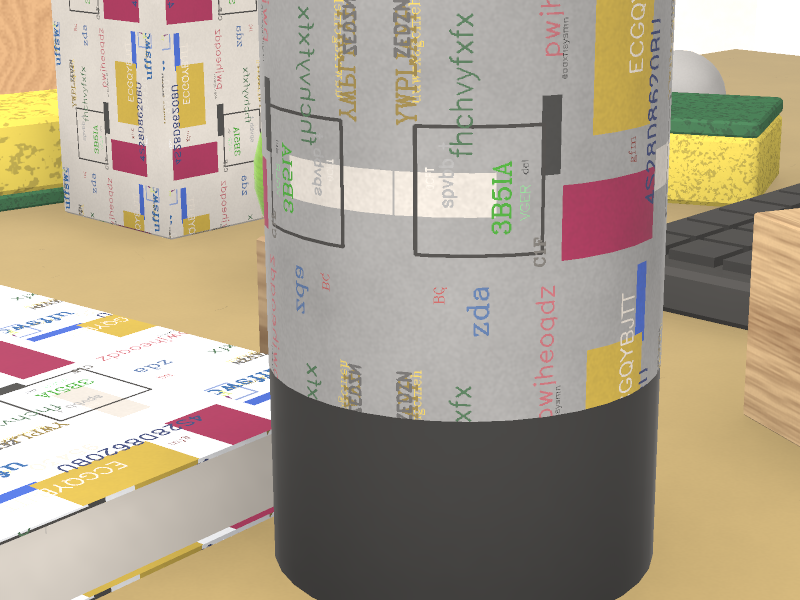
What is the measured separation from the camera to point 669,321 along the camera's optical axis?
0.47 metres

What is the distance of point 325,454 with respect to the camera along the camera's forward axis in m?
0.29

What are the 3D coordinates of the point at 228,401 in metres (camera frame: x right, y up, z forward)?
(-0.037, -0.022, 0.351)

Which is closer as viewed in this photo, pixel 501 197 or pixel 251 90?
pixel 501 197

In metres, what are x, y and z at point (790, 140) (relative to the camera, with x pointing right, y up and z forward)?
(0.180, 0.074, 0.746)

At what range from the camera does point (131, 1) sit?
1.832 feet

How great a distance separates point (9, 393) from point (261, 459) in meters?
0.06

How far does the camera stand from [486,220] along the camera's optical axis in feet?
0.88

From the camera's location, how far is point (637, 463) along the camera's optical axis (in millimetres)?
300

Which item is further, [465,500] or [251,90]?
[251,90]

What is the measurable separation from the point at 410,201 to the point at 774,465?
0.14m

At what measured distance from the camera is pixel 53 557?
296 mm

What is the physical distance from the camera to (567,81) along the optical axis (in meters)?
0.27

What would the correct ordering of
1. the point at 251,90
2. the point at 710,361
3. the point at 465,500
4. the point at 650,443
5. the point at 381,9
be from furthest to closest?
the point at 251,90 > the point at 710,361 > the point at 650,443 > the point at 465,500 > the point at 381,9

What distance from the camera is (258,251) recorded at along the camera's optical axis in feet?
1.31

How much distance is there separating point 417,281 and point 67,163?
1.178 ft

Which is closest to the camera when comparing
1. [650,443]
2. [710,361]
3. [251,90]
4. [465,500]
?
[465,500]

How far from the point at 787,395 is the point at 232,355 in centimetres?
13.0

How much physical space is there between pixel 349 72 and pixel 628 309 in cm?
6.5

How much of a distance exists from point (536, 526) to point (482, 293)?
1.76 inches

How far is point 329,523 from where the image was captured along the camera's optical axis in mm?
295

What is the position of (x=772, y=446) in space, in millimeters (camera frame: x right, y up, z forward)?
(87, -34, 376)

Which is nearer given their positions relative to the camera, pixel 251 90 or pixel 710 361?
pixel 710 361
